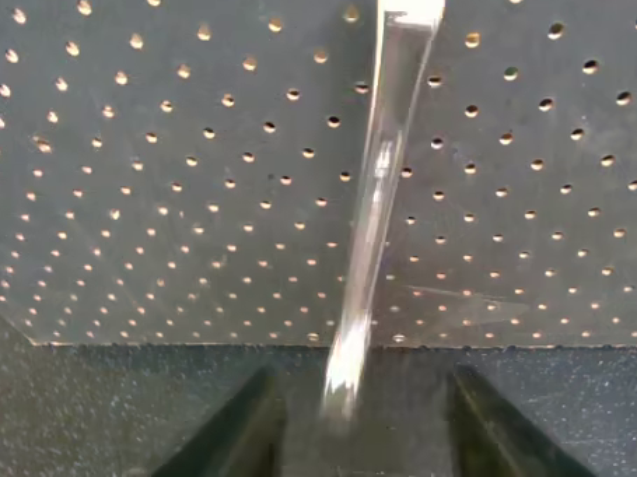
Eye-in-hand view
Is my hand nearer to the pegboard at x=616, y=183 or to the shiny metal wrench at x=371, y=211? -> shiny metal wrench
